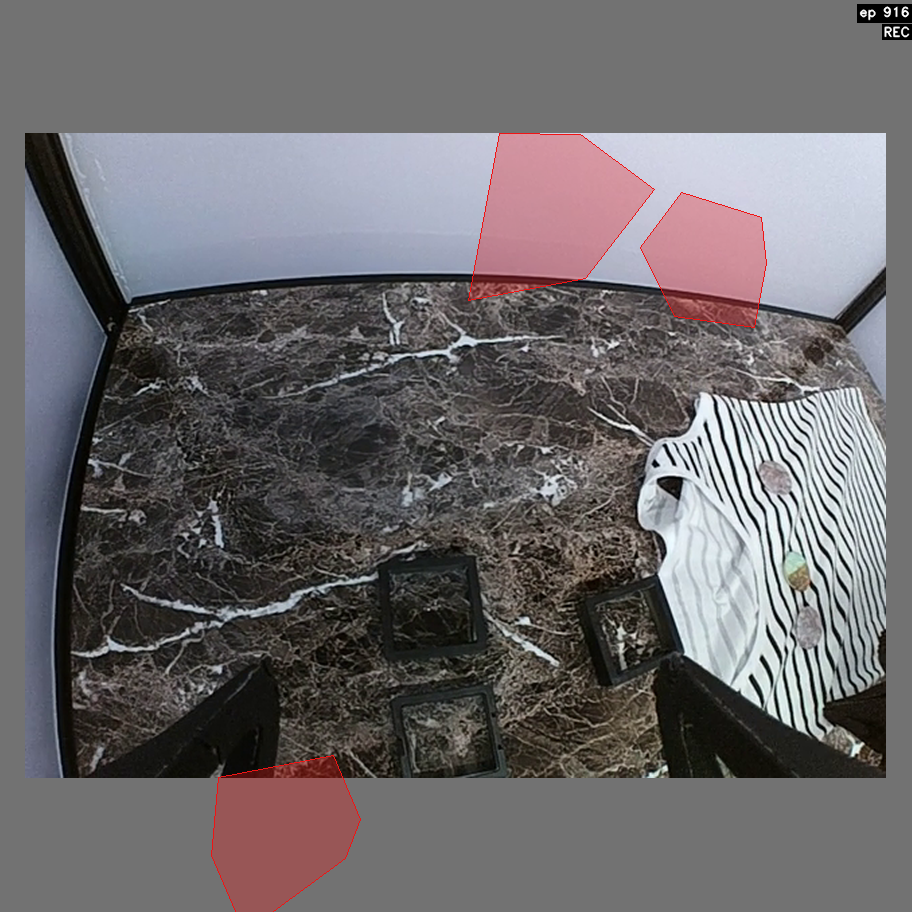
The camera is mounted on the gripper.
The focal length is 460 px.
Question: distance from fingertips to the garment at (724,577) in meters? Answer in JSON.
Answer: {"estimate_m": 0.359}

